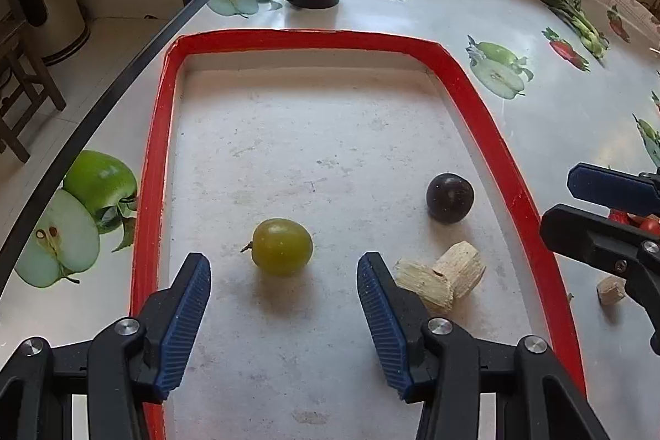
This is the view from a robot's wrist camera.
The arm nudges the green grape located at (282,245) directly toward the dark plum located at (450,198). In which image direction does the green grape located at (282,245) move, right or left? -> Right.
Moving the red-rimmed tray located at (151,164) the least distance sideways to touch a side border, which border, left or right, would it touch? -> Left.
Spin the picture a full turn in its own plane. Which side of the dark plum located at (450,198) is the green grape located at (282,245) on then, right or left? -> Left.
